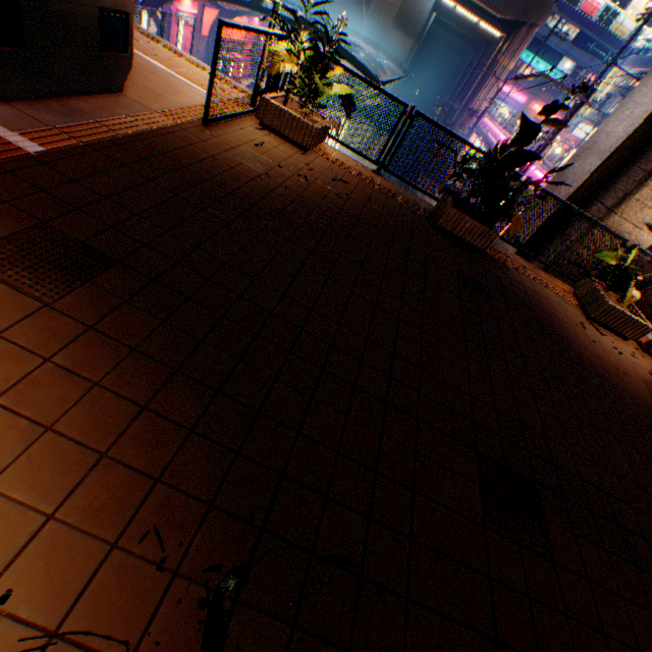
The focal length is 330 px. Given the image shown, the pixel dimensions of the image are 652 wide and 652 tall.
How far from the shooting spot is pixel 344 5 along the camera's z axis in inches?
1436

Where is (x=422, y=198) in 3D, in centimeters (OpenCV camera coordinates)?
(882, -1172, 2988)

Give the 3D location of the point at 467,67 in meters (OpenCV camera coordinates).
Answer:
(22.06, -40.38, 50.97)

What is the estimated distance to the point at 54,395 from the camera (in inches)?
66.0

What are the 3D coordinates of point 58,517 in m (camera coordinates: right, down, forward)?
(-1.14, 0.81, 1.39)

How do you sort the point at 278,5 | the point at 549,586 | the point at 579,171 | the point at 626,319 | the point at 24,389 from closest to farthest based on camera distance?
the point at 24,389
the point at 549,586
the point at 278,5
the point at 626,319
the point at 579,171

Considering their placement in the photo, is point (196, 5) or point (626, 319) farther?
point (196, 5)

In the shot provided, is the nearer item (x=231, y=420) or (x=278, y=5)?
(x=231, y=420)

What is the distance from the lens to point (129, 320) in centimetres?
214

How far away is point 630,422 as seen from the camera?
4121 mm

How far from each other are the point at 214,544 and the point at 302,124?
5.80 m

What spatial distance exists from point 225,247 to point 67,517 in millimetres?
2288

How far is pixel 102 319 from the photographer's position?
2064 millimetres

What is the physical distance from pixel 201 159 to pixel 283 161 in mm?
1467

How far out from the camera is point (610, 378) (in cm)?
478

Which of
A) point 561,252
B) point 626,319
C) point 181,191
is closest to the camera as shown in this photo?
point 181,191

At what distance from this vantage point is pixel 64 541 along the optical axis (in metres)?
1.34

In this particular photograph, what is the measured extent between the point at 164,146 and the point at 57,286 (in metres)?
2.56

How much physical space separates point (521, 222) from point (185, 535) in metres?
6.07

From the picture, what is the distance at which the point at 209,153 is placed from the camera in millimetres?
4191

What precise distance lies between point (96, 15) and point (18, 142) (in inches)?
73.5

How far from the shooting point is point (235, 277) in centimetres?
284

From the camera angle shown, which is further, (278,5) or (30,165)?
(278,5)
